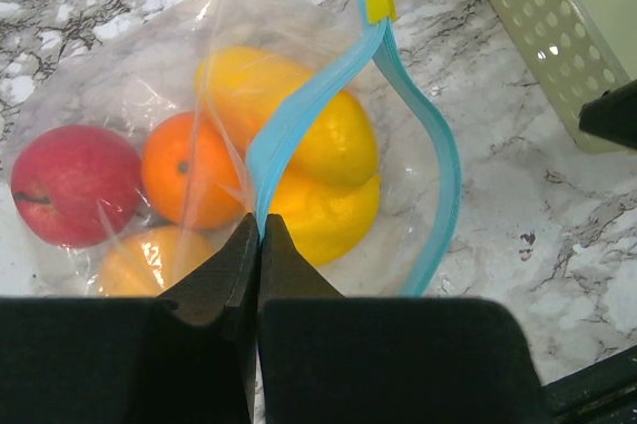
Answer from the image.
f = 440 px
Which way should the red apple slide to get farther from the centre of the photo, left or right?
left
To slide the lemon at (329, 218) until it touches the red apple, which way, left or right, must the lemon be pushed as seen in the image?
left
